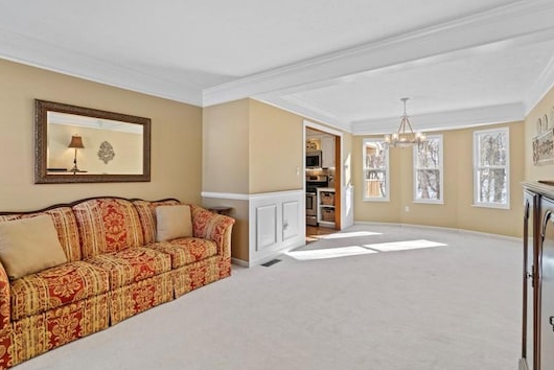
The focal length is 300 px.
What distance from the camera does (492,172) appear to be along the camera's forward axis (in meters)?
5.90

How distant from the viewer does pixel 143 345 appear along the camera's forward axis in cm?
230

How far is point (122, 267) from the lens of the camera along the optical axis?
2.74 m

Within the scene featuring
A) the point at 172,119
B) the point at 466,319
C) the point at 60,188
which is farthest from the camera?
the point at 172,119

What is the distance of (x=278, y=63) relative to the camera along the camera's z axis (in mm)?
3400

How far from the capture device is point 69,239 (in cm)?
293

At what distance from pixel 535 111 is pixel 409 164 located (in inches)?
106

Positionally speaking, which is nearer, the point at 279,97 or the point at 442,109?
the point at 279,97

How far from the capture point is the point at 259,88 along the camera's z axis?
12.7 ft

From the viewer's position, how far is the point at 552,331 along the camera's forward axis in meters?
1.22

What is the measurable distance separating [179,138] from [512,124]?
19.3 feet

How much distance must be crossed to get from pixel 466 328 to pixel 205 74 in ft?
12.4

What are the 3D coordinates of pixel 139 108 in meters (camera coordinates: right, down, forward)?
(-1.75, -0.98, 3.84)

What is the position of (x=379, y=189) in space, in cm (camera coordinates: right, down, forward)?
(251, 10, 736)

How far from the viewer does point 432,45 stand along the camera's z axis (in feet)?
8.42

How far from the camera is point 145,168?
390cm

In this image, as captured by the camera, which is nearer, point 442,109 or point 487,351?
point 487,351

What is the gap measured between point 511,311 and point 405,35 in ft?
8.79

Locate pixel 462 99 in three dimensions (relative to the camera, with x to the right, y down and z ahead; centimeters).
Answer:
(313, -145, 502)

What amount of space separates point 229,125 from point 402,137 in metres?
3.31

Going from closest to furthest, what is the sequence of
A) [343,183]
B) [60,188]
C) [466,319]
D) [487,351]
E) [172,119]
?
[487,351], [466,319], [60,188], [172,119], [343,183]

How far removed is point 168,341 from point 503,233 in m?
6.10

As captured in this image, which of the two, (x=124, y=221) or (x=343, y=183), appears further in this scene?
(x=343, y=183)
